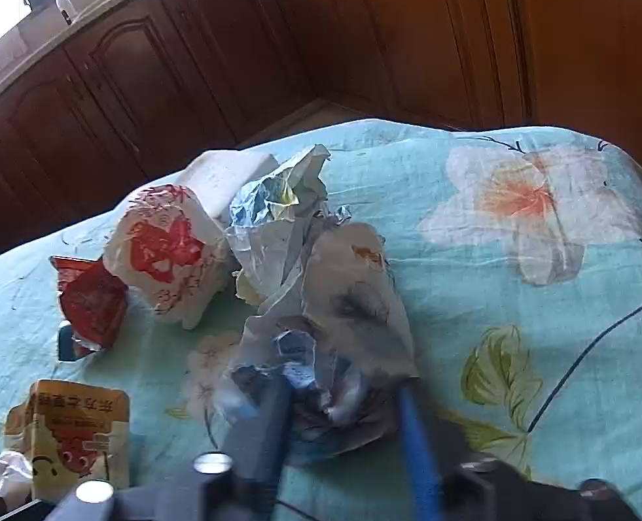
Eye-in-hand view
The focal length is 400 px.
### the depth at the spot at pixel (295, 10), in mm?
Roughly 1090 millimetres from the viewpoint.

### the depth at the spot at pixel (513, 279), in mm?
Roughly 136 millimetres from the viewpoint.

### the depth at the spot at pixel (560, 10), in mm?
Roughly 422 millimetres from the viewpoint.

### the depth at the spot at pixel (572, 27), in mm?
Roughly 425 millimetres from the viewpoint.

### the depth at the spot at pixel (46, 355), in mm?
Roughly 225 millimetres from the viewpoint.

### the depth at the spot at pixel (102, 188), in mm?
Roughly 1220 millimetres from the viewpoint.

